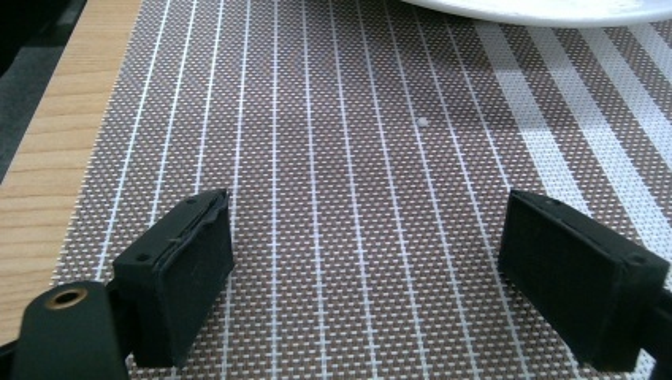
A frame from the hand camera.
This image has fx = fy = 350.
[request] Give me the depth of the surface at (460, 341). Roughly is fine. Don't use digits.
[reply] Nine centimetres.
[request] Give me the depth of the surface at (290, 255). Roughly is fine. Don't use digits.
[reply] Ten centimetres.
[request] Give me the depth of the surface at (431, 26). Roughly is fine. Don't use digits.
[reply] Fifteen centimetres.
